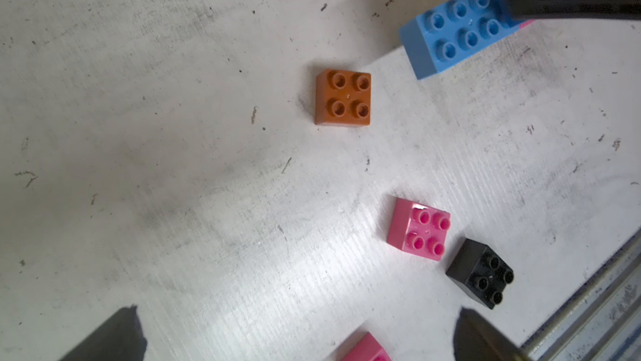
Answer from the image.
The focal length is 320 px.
[INFO] hand lateral shift for the orange brick: Right by 3.0 centimetres
[INFO] Vertical direction from the gripper axis to the orange brick in wrist view: Up
[INFO] lens-to-orange brick distance: 19.8 centimetres
